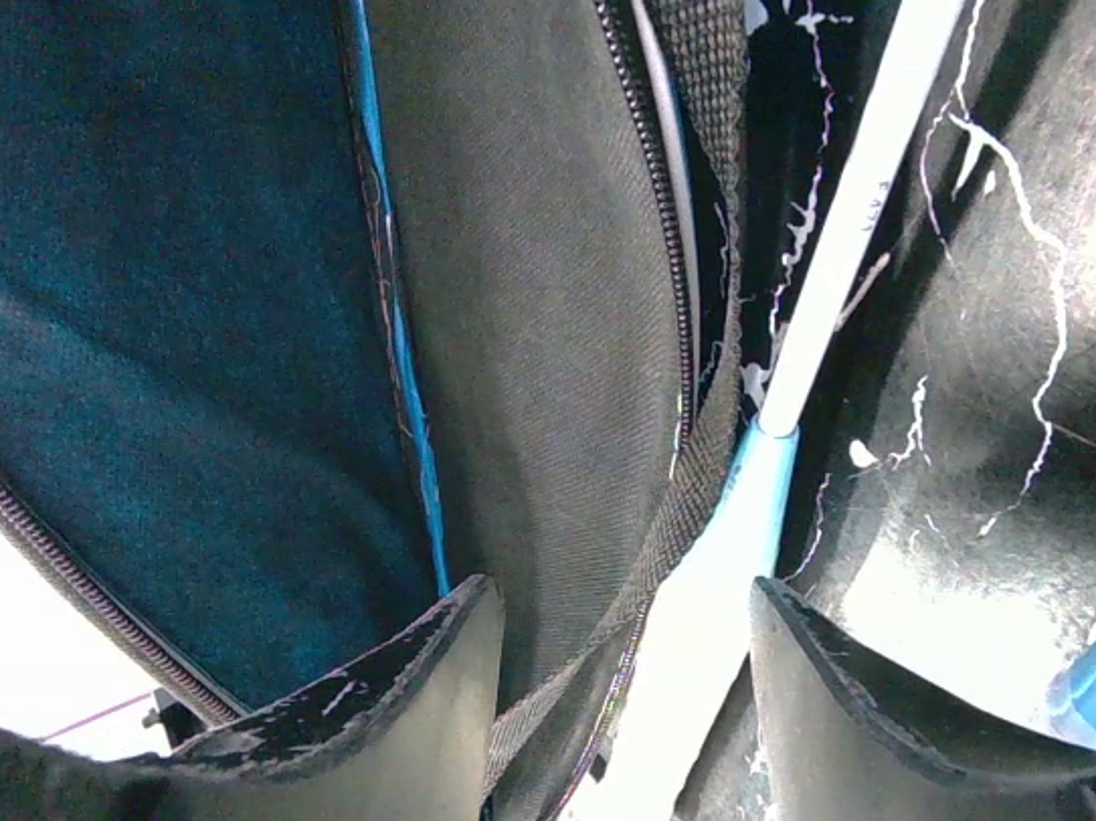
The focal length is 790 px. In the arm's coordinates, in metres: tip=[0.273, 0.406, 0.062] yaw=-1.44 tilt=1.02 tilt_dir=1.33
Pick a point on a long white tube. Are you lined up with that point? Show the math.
Long white tube: pixel (860, 201)
Where the gripper would land, going straight down: (757, 541)
Error right in the picture ≈ 0.019 m
Error up in the picture ≈ 0.071 m
Picture right, in the arm's axes = (cos(yaw), sin(yaw)) = (cos(-1.44), sin(-1.44)) = (0.130, -0.991)
Picture up, in the arm's axes = (-sin(yaw), cos(yaw)) = (0.991, 0.130)
Move = error right × picture right + error up × picture up = 0.019 × (0.130, -0.991) + 0.071 × (0.991, 0.130) = (0.073, -0.010) m
Target = tip + move = (0.273, 0.406) + (0.073, -0.010) = (0.346, 0.396) m
Distance to move = √(0.073² + (-0.010)²) = 0.074 m
Lined up (within 0.02 m)? 0.074 ≥ 0.02, so no
